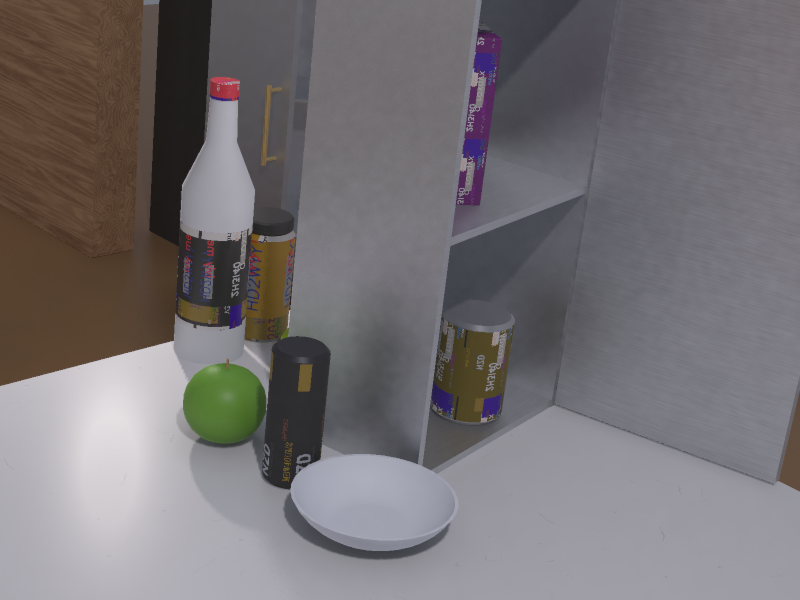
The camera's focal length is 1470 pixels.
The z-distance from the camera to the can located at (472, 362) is 1.46 m.
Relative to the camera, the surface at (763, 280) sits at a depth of 1.40 m.
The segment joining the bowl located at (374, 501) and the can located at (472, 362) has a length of 0.20 m.
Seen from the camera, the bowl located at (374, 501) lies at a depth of 1.34 m.
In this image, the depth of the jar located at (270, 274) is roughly 1.60 m.
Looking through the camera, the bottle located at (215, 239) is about 1.52 m away.
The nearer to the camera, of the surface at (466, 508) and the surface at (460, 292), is the surface at (466, 508).
